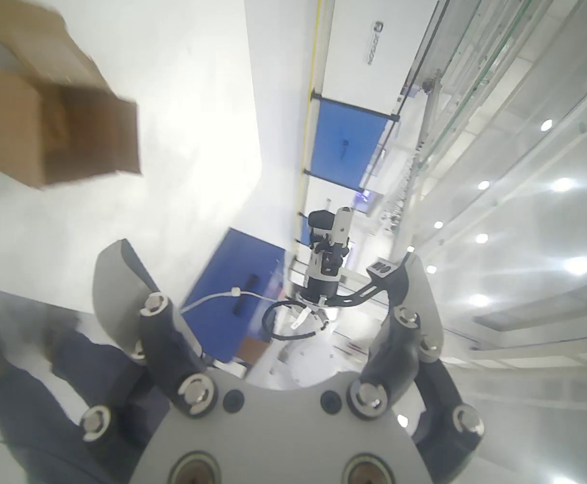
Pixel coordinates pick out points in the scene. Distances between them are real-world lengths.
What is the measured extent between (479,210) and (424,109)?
273.7cm

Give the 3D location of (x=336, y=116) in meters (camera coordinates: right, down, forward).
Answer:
(0.625, -1.803, 3.306)

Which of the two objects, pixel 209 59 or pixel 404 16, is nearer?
pixel 209 59

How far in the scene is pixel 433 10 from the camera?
1969mm

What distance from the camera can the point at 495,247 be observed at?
4982 millimetres

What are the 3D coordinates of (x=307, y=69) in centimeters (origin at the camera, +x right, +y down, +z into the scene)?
(17.0, -204.8, 269.2)

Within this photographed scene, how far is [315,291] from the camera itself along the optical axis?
13.98 inches

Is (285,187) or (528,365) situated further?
(528,365)

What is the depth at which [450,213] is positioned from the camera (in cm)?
581.5

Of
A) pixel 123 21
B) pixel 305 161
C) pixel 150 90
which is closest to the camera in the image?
pixel 123 21

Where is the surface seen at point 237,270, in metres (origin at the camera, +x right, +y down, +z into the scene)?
(-0.187, 0.096, 0.767)

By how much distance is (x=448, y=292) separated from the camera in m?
6.371

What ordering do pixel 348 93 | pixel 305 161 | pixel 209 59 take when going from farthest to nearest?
pixel 305 161, pixel 348 93, pixel 209 59

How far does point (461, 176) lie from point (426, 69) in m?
2.662

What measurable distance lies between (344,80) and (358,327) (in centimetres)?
704.3

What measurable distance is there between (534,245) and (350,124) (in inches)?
173.07

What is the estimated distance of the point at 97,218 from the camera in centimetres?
30.9

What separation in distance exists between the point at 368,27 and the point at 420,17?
1.651 ft

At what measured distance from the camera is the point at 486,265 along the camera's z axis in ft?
17.428

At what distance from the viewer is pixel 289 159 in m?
3.432

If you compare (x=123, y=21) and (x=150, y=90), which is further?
(x=150, y=90)

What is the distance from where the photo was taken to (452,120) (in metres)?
5.492

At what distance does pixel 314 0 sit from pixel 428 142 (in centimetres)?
532.8
